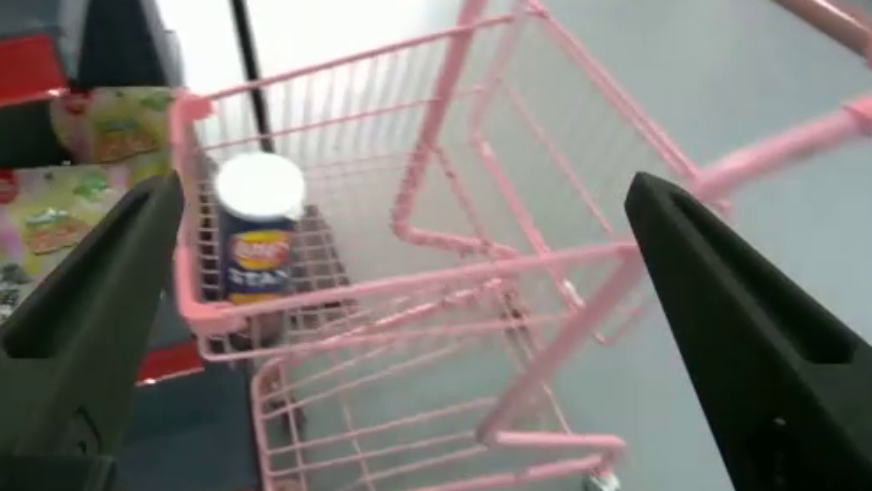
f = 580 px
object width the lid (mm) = 68
